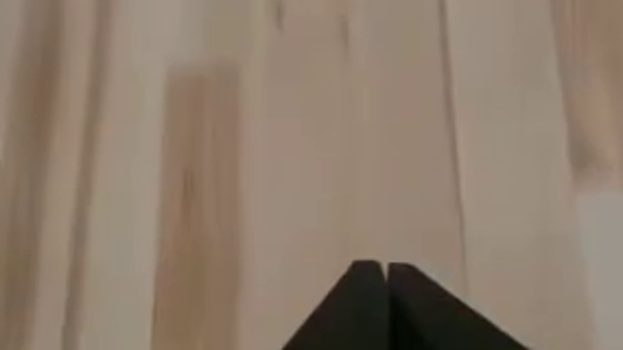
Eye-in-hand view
How far from the camera would you say the spot at (506, 348) is, in centimetres? Answer: 7.6
Quick one: the spot at (114, 208) or the spot at (615, 254), which is farther out from the camera? Answer: spot at (114, 208)
Say how far the spot at (451, 62) is from the spot at (506, 138). In centimetres, please. Answer: 4.1
What's the depth to the spot at (108, 206), in centimetres? Answer: 32.4
